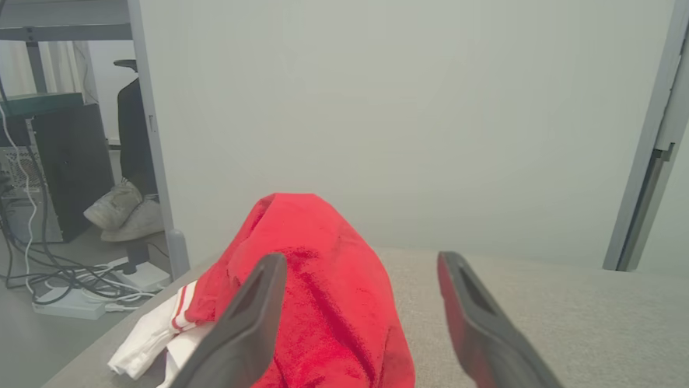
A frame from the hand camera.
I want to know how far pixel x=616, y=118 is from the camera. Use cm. 65.9 cm
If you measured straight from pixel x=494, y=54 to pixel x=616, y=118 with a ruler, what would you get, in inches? 9.7 in
